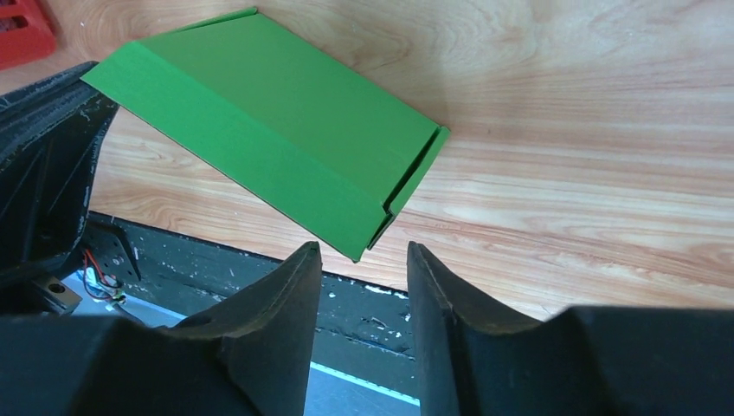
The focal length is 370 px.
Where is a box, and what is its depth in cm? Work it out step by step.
Position in the image: (286, 120)
Edge pixels: (161, 34), (407, 199)
Size in pixels = √((407 - 161)² + (199 - 34)²) = 296 px
Real size ≈ 12.2 cm
Distance = focal length · real size / size in pixels = 370 · 12.2 / 296 = 15.2 cm
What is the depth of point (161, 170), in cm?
31.2
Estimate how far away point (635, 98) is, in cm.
15.6
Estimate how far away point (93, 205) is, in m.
0.390
